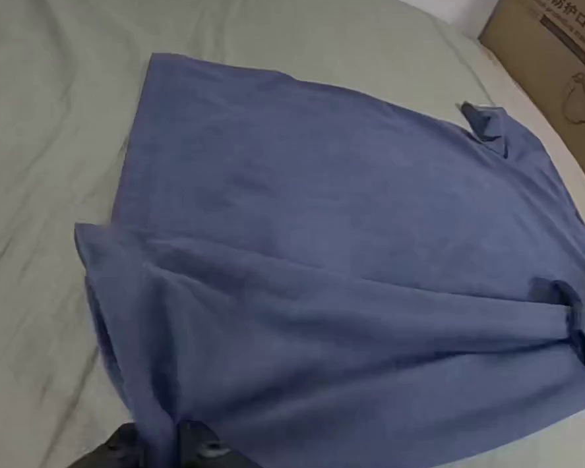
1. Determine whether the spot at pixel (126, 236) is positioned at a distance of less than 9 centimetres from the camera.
no
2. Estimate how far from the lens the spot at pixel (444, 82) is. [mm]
599 millimetres
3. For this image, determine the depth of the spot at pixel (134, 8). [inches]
16.4 inches
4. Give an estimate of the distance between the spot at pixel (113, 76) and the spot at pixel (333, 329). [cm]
29.5 centimetres
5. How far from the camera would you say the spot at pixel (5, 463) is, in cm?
12.2 centimetres
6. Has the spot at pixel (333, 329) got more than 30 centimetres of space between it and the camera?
no
